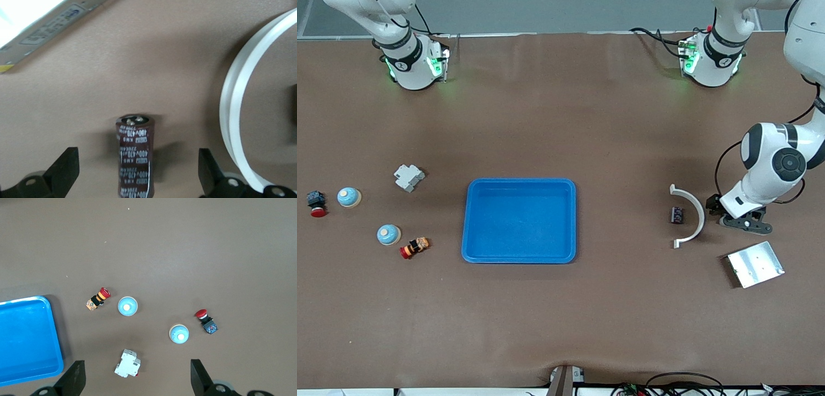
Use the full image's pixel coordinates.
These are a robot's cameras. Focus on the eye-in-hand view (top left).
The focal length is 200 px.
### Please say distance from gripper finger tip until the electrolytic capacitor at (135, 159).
Around 1.9 centimetres, I'd say.

